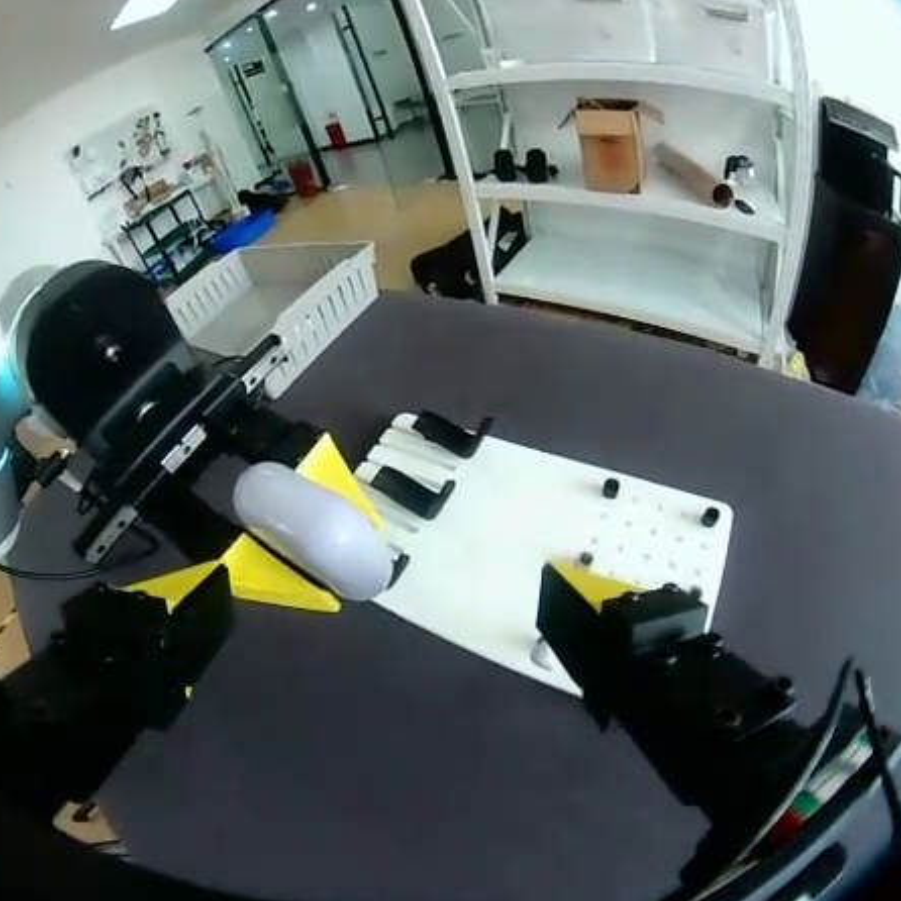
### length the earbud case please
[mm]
55 mm.

